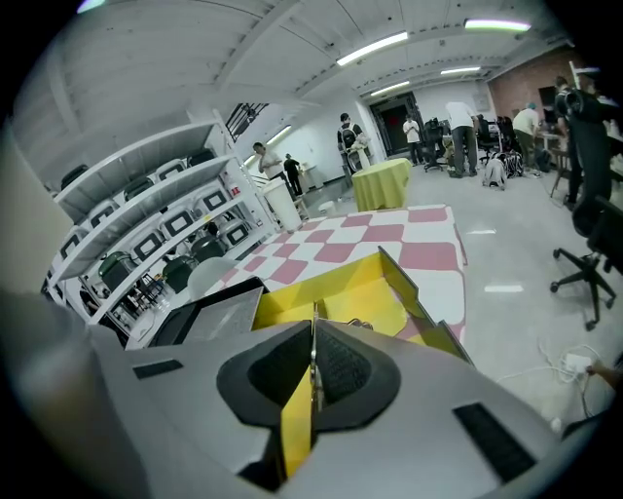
1. For pixel x=378, y=195 and pixel x=291, y=116, which is farther from the camera?
Pixel x=291, y=116.
2. What's the depth to pixel x=221, y=165, in centimetres? Round it. Spell it out.
One hundred twenty-seven centimetres.
3. Estimate depth: pixel x=271, y=230. (in centimetres) Round it. Spell it out.
One hundred sixty-one centimetres.
4. the camera and pixel x=313, y=287 less than 16 centimetres apart?
No.
5. Check: pixel x=226, y=146 nearer than 60 centimetres to camera?
No.
6. depth of pixel x=214, y=244
(in centimetres) Round it. Spell it out.
One hundred thirty-one centimetres.
